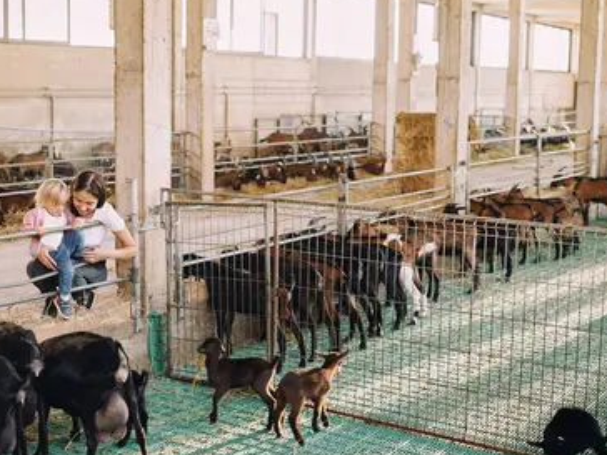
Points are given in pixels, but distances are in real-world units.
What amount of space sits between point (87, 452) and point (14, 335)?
0.82m

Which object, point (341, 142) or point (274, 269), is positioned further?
point (341, 142)

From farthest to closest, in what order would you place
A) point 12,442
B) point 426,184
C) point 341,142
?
point 341,142 > point 426,184 > point 12,442

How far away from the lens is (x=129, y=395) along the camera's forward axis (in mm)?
5808

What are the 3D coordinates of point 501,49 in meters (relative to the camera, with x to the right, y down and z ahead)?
(7.93, -7.18, 39.59)

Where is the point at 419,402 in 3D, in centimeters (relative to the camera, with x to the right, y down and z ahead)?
(83, 126, 709)

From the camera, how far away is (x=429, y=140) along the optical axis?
1469 cm

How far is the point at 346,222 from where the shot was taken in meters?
9.28

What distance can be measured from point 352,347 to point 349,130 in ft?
58.6

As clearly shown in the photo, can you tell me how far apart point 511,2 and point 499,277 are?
50.8ft

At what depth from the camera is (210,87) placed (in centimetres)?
1420

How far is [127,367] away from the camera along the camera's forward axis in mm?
5728

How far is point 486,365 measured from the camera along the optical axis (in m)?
7.93

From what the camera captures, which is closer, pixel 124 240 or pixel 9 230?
pixel 124 240

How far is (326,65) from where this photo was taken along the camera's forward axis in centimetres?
2746

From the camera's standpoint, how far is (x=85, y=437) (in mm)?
5743

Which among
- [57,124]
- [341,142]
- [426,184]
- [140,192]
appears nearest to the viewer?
[140,192]

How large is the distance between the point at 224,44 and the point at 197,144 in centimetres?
985

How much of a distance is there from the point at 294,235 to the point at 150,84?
88.9 inches

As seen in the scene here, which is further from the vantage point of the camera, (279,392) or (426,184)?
(426,184)

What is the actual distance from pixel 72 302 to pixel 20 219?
589cm

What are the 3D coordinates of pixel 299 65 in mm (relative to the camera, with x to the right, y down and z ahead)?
(-114, -4338, 26125)

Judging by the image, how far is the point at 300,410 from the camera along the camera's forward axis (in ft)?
20.9
